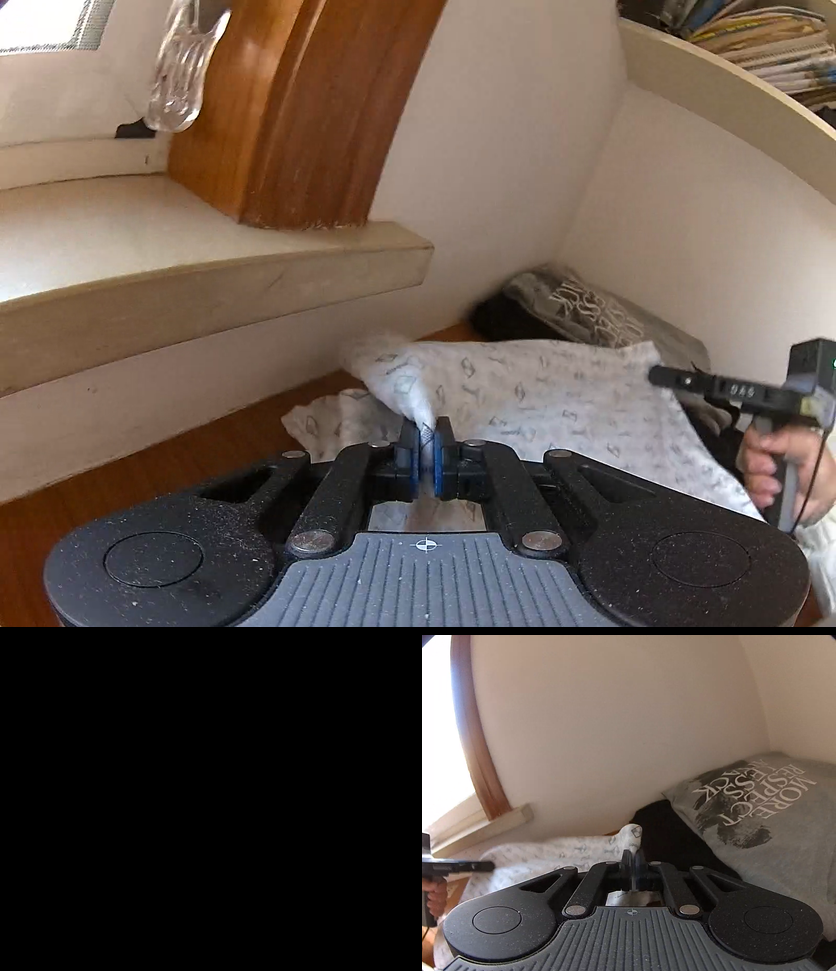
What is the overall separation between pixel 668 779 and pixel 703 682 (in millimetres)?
223

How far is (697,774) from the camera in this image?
0.37 metres

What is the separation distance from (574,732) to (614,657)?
0.17m

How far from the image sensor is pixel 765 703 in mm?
315

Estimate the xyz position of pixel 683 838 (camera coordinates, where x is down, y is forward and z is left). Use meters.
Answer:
(0.030, 0.244, -0.069)

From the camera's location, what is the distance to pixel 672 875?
8.7 centimetres

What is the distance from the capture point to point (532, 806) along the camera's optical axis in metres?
0.38

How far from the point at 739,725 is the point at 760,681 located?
14.2 cm

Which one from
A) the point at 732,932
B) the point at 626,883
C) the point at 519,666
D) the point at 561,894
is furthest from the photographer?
the point at 519,666

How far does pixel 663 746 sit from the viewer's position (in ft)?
1.16

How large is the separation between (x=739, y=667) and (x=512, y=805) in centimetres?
59.2

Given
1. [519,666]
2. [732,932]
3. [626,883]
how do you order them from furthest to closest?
[519,666] → [626,883] → [732,932]

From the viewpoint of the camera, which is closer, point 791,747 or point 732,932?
point 732,932

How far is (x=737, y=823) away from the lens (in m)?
0.21

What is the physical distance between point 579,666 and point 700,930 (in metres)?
0.42

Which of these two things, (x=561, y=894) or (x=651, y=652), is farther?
(x=651, y=652)

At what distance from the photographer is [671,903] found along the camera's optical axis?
0.07 metres

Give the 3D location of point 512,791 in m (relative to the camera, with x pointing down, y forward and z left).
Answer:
(-0.052, 0.362, 0.254)

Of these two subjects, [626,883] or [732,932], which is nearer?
[732,932]

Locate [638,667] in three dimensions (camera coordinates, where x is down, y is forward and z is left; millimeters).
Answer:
(-284, 293, -17)

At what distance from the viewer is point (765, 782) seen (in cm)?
25.0

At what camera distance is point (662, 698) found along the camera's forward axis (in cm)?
32.0

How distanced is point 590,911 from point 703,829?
0.645 ft
